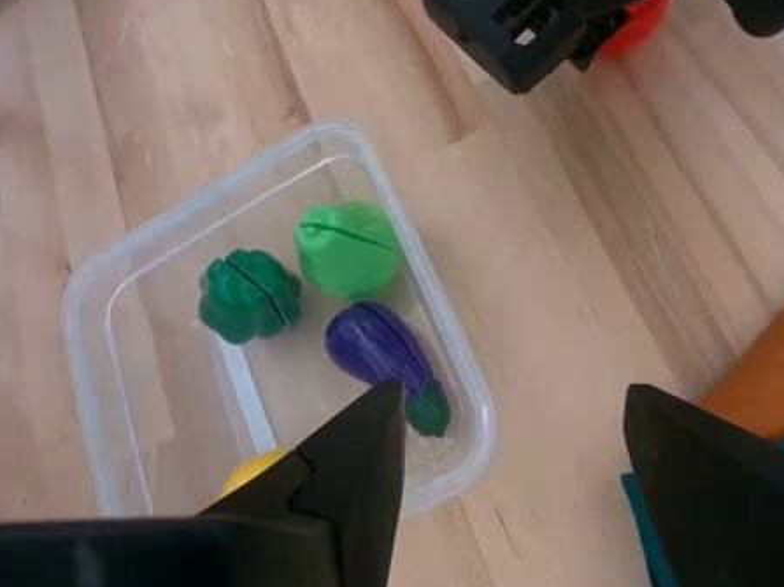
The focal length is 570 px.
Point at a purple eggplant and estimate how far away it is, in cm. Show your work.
Position in the image: (377, 354)
Endpoints: (337, 315), (448, 406)
Span in the image = √((448 − 337)² + (406 − 315)²) = 144 px
True span ≈ 6.6 cm
Distance from the camera = focal length × true span / span in the image = 570 × 6.6 / 144 = 26.1 cm
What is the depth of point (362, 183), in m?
0.320
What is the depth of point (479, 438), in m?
0.202
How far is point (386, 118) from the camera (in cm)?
32.6
